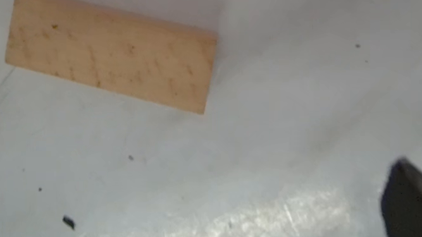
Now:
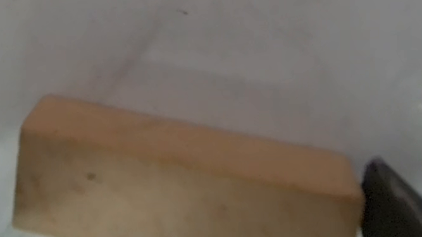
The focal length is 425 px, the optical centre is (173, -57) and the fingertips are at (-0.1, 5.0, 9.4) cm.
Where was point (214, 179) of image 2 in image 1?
[127, 28]
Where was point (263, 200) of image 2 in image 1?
[156, 42]
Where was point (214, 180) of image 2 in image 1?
[127, 28]
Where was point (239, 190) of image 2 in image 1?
[142, 35]
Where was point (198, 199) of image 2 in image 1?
[118, 41]
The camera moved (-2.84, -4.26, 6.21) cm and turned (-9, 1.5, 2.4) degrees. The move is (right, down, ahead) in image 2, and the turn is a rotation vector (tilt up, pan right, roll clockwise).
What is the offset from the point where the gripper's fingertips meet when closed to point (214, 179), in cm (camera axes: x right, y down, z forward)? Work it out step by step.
Same point in image 1: (127, 28)
Lens distortion: small
Without the rotation = (127, 28) rotated by (9, -1.5, -2.4) degrees = (119, -38)
Disparity in y = -38 − 179 = -217 px
Pixels from centre = -38 − (-57) = 19 px
Depth = (focal length × move down − pixels from centre × move ahead) ÷ disparity = (425 × (-4.26) − 19 × 6.21) ÷ (-217) = (-1810.5 − 117.99) ÷ (-217) = -1928.49 ÷ (-217) = 8.9 cm
Right of the camera ≈ 0.9 cm
Down from the camera ≈ 4.7 cm
Offset = (right, down, depth) − fingertips = (0.9, 4.7, 8.9) − (-0.1, 5.0, 9.4) = (1.0, -0.3, -0.5) cm
Is that point where the fingertips would close? yes
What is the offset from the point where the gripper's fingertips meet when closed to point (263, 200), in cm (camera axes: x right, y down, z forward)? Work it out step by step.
Same point in image 1: (156, 42)
Lens distortion: small
Without the rotation = (156, 42) rotated by (9, -1.5, -2.4) degrees = (148, -26)
Disparity in y = -26 − 200 = -226 px
Pixels from centre = -26 − (-57) = 31 px
Depth = (focal length × move down − pixels from centre × move ahead) ÷ disparity = (425 × (-4.26) − 31 × 6.21) ÷ (-226) = (-1810.5 − 192.51) ÷ (-226) = -2003.01 ÷ (-226) = 8.9 cm
Right of the camera ≈ 1.9 cm
Down from the camera ≈ 5.0 cm
Offset = (right, down, depth) − fingertips = (1.9, 5.0, 8.9) − (-0.1, 5.0, 9.4) = (2.0, 0.0, -0.5) cm
Is that point where the fingertips would close? yes
